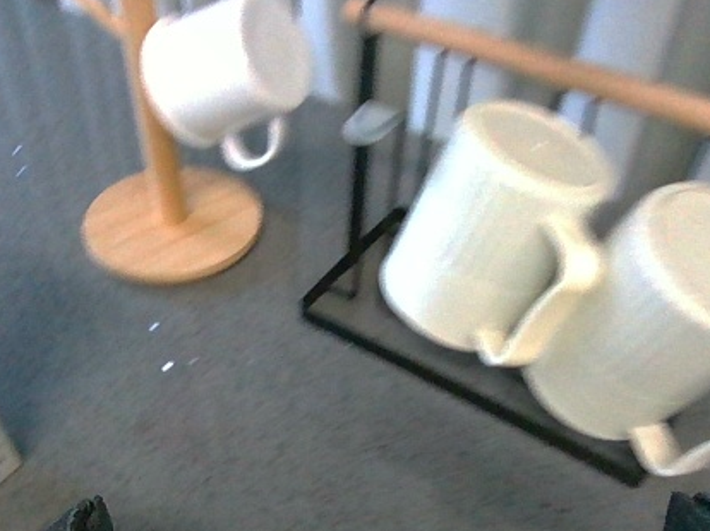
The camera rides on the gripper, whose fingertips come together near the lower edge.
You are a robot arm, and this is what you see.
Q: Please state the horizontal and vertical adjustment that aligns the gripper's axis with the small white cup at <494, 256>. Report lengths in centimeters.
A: right 7.4cm, down 4.4cm
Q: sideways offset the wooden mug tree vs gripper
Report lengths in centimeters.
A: left 11.2cm
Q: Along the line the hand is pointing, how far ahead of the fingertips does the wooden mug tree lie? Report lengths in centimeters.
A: 40.7cm
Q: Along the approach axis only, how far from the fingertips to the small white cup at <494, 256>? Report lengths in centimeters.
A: 21.3cm
